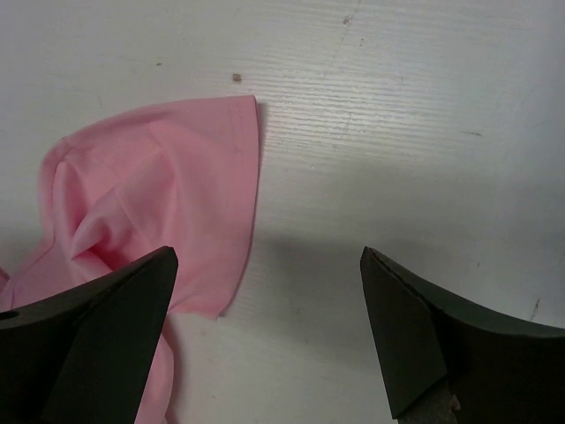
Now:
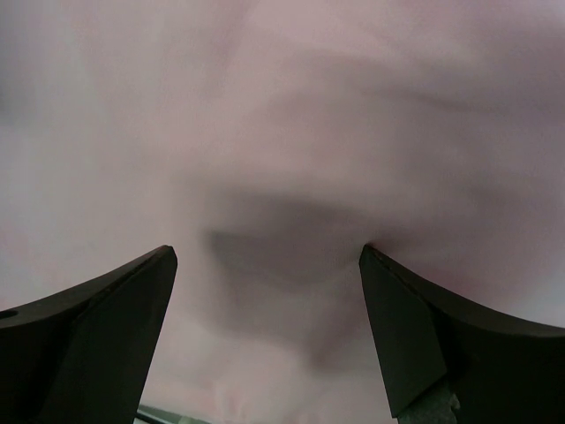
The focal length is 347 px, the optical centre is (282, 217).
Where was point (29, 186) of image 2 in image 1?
out of view
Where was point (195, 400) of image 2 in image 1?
out of view
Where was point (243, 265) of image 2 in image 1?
out of view
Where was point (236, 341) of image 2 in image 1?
out of view
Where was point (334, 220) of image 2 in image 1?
out of view
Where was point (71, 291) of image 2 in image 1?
on the gripper
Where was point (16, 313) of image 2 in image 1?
on the gripper
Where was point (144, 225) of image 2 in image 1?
out of view
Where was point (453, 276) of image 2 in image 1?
out of view
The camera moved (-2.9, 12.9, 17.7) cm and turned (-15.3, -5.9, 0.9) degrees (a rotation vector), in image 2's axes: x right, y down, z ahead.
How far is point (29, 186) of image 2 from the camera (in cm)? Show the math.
In image 1: out of view, so can't triangulate
Depth by eye: about 19.7 cm
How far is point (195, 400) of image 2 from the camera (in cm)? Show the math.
In image 1: out of view, so can't triangulate
Depth by eye: about 23.9 cm
